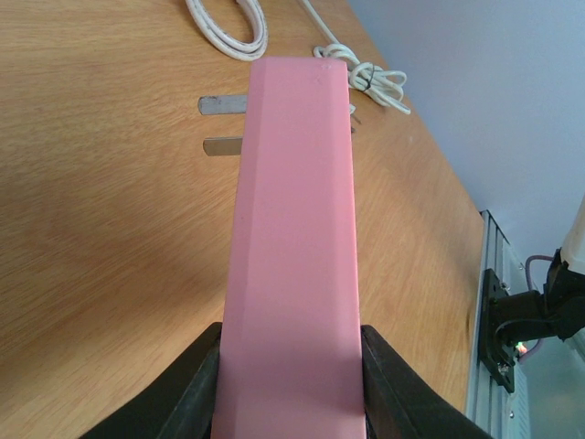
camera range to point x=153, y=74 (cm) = 25.5
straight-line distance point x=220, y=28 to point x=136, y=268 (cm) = 23.0
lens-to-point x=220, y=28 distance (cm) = 31.3
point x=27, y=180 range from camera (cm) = 17.1
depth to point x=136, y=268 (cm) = 19.0
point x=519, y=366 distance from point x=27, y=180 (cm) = 61.2
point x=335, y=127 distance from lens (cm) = 10.0
